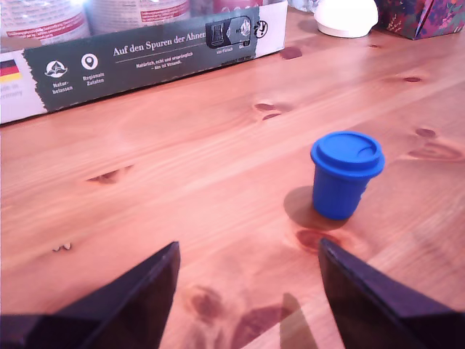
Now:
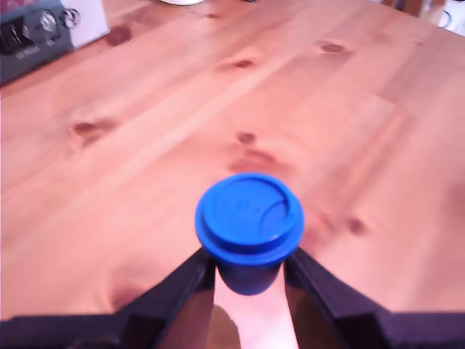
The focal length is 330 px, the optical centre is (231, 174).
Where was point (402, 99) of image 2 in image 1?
out of view
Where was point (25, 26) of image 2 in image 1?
[229, 27]
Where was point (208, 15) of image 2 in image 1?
[370, 45]
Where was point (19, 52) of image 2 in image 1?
[219, 49]
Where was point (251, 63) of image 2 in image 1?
[420, 80]
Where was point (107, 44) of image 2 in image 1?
[281, 57]
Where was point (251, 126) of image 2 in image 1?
[427, 124]
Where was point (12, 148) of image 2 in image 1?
[206, 112]
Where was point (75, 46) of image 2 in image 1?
[256, 54]
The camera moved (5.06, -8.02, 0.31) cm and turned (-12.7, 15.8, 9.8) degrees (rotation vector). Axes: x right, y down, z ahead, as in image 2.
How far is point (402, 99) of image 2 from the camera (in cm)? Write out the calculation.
Match in image 1: out of view, so can't triangulate
Depth by eye ≈ 31.6 cm
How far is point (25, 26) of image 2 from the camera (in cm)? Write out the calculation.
Match in image 1: (229, 27)
Lens distortion: small
With the camera's turn undone = (229, 27) rotated by (12.7, -15.8, -9.8) degrees = (90, -72)
Shift in y = -72 - 26 = -98 px
Pixels from centre = -72 - 174 = -246 px
Depth = (focal length · move down - pixels from centre · move ahead) / shift = (330 · (-8.02) - (-246) · 0.31) / (-98) = (-2646.6 - (-76.26)) / (-98) = -2570.34 / (-98) = 26.2 cm
